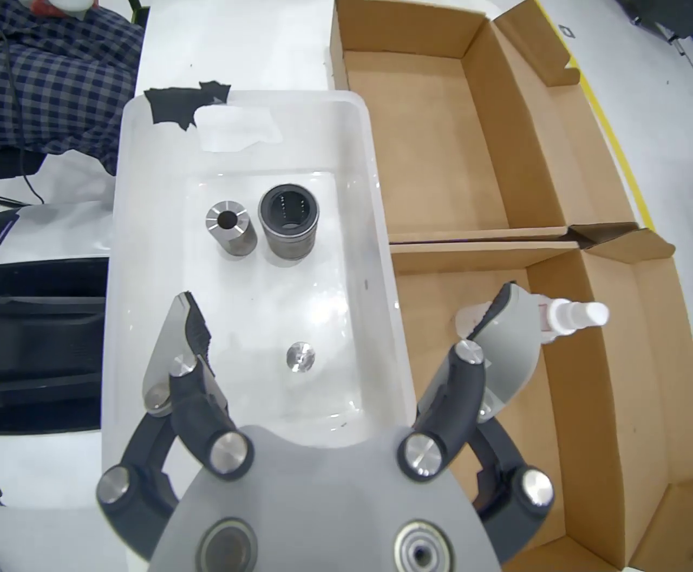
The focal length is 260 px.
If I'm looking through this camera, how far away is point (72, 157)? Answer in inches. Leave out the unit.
33.0
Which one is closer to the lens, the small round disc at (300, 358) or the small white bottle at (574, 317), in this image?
small white bottle
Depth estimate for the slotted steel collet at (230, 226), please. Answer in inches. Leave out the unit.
9.6
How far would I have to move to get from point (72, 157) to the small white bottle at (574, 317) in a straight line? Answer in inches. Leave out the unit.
53.5
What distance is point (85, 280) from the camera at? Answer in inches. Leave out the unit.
20.7
